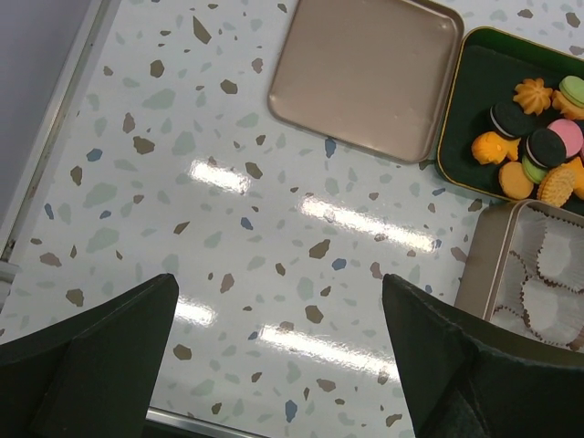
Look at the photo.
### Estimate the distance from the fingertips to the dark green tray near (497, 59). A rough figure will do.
Approximately 16 in.

